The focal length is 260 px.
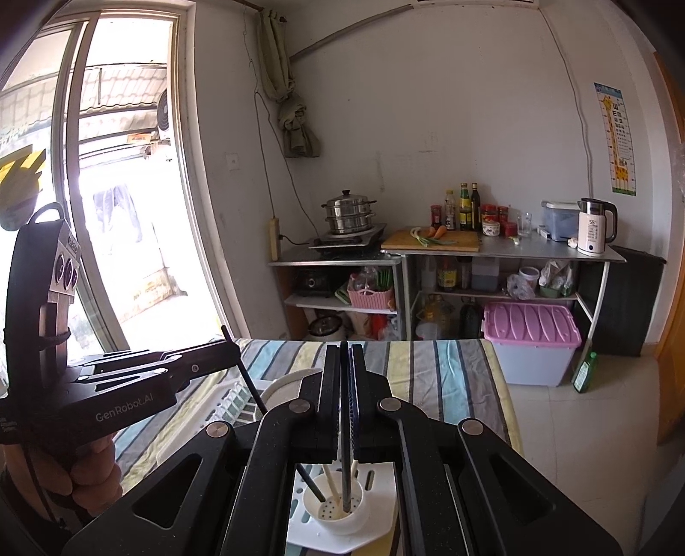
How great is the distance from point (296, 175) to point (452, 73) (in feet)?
3.992

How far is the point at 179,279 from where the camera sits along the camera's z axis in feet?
9.780

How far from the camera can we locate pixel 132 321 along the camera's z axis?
269.0 centimetres

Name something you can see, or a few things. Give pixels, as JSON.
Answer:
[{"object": "white utensil cup", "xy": [335, 510]}]

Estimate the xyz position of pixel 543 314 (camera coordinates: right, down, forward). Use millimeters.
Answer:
(1088, 148, 1101)

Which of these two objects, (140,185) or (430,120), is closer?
(430,120)

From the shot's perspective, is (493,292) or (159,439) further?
(493,292)

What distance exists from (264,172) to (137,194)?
197.3cm

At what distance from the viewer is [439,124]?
47.19 inches

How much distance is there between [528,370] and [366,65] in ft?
6.372

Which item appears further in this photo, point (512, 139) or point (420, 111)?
point (420, 111)

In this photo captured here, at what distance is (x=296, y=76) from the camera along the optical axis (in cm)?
134.8

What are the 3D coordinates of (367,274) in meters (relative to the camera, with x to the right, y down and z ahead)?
(0.134, -0.063, 1.323)

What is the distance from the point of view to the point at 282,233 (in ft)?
4.996

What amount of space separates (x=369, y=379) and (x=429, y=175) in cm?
150.3

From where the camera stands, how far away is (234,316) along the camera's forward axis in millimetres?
1352

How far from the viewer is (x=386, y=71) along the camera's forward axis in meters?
1.163

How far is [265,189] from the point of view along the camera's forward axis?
53.94 inches
